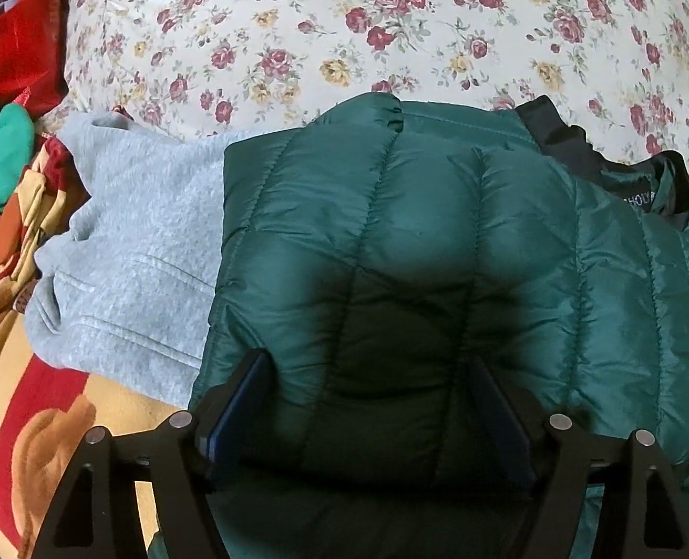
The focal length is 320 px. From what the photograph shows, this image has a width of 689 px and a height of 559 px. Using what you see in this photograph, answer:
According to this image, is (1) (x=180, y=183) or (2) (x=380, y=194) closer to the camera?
(2) (x=380, y=194)

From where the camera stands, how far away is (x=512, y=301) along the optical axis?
0.361 feet

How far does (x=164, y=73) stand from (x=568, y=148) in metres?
0.371

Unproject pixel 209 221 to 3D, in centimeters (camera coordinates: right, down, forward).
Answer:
(-8.4, -3.6, 18.6)

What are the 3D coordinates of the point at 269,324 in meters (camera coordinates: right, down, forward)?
(-0.027, 0.016, 0.114)

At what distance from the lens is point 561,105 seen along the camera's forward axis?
0.611 feet

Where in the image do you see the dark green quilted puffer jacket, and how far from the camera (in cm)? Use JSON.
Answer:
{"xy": [426, 259], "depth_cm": 11.9}

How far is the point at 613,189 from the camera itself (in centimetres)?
14.7

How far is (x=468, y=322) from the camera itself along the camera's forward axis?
0.109m

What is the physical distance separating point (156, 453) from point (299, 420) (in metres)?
0.052

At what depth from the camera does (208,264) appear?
0.173 m

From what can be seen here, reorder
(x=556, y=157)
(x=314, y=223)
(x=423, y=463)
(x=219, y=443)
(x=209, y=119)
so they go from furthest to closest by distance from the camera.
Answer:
(x=209, y=119), (x=556, y=157), (x=314, y=223), (x=423, y=463), (x=219, y=443)

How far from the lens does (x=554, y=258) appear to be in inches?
4.52

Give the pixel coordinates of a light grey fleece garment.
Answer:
[126, 249]

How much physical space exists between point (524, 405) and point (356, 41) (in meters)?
0.269

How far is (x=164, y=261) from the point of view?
16.2 cm

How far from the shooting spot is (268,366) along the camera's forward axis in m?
0.107

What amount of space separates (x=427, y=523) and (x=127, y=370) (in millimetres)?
149

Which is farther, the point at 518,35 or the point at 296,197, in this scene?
the point at 518,35
